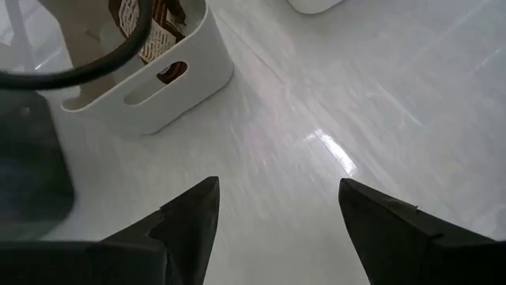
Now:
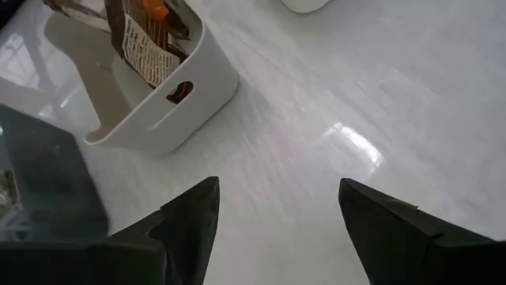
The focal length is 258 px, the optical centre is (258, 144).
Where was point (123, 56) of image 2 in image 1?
[118, 24]
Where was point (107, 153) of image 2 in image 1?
[82, 125]
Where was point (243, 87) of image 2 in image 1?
[236, 78]
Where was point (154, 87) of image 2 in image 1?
[146, 62]
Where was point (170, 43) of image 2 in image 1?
[168, 20]
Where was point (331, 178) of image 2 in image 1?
[312, 179]
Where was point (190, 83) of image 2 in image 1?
[184, 64]
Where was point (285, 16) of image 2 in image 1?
[288, 15]
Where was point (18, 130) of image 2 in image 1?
out of view
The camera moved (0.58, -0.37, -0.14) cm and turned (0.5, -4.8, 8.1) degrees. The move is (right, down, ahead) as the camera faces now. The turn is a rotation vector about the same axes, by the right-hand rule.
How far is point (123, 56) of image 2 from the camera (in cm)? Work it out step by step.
In image 1: (118, 24)
Lens distortion: small
Corrected for the turn = (118, 24) rotated by (-0.5, 4.8, -8.1) degrees = (131, 50)
Parallax in x = 131 - 123 = 8 px, too small to triangulate
Estimated depth: about 16.7 cm
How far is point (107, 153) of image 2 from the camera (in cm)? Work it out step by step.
In image 1: (82, 125)
Lens distortion: small
Corrected for the turn = (82, 125) rotated by (-0.5, 4.8, -8.1) degrees = (111, 150)
Parallax in x = 111 - 107 = 4 px, too small to triangulate
Estimated depth: about 31.2 cm
